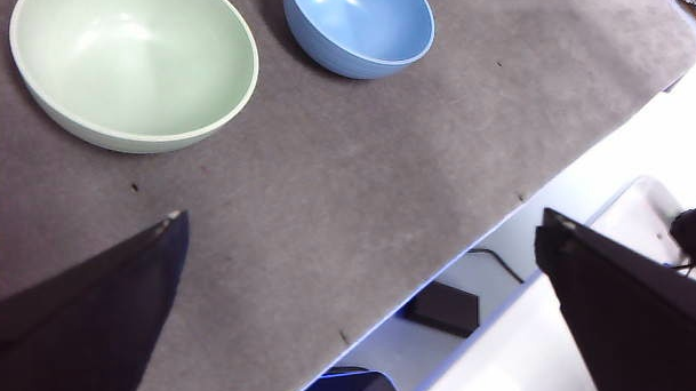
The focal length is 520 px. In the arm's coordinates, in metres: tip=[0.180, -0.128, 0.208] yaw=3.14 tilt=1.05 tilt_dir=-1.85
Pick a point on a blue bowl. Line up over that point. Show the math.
Blue bowl: pixel (360, 16)
Where the gripper would land: (204, 377)
Error right in the image ~ 0.089 m
Error up in the image ~ 0.320 m
Image right, in the arm's axes = (cos(yaw), sin(yaw)) = (cos(3.14), sin(3.14)) = (-1.000, 0.002)
Image up, in the arm's axes = (-sin(yaw), cos(yaw)) = (-0.002, -1.000)
Move = error right * image right + error up * image up = 0.089 * (-1.000, 0.002) + 0.320 * (-0.002, -1.000) = (-0.090, -0.320) m
Target = tip + move = (0.180, -0.128) + (-0.090, -0.320) = (0.090, -0.448) m
Distance to move = sqrt((-0.090)**2 + (-0.320)**2) = 0.332 m
Lined up already (within 0.02 m)? 0.332 >= 0.02, so no
